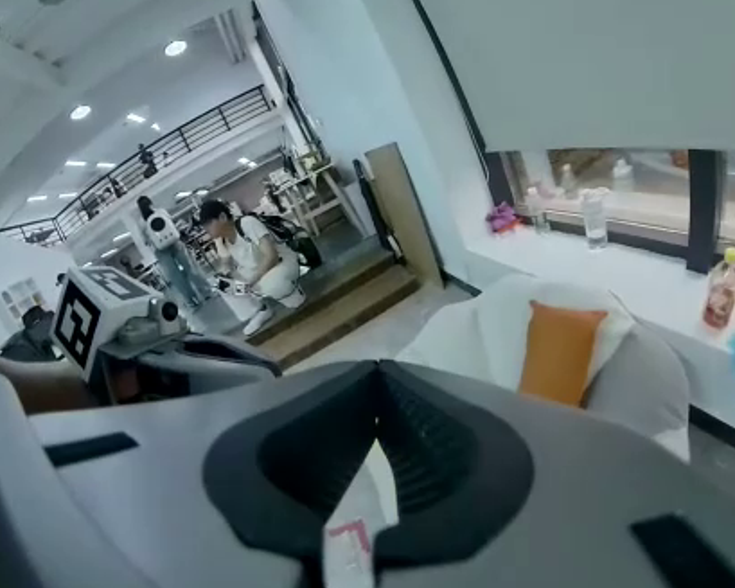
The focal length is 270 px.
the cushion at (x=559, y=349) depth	617 mm.
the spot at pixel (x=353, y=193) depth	2316 mm.
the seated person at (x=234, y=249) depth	1846 mm.
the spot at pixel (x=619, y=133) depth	492 mm.
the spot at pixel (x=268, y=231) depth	1854 mm.
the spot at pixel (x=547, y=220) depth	1025 mm.
